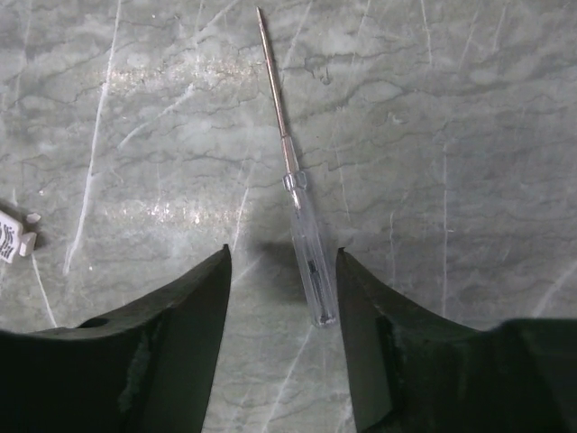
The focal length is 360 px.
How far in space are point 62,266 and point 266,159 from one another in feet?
0.407

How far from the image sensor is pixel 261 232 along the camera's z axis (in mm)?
165

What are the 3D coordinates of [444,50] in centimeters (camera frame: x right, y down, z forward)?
(5.8, -6.4, 13.6)

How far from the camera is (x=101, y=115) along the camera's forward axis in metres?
0.160

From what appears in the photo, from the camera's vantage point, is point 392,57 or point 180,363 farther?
point 392,57

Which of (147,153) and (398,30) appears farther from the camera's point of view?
(147,153)

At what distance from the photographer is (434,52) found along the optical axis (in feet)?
0.449

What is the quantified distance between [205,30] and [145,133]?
5.2 centimetres

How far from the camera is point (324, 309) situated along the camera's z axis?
16.8 cm

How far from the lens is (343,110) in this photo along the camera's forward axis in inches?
5.77

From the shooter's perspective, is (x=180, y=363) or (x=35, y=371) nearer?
(x=35, y=371)

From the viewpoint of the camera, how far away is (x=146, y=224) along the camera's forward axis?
0.171 meters

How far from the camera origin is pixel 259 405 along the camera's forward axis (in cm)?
19.0

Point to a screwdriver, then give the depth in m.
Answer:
(302,216), 0.160 m

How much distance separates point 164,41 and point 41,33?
0.187ft

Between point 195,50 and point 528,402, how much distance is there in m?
0.158

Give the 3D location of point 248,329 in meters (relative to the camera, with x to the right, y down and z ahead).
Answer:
(-0.024, 0.058, 0.179)

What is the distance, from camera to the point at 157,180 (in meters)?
0.165
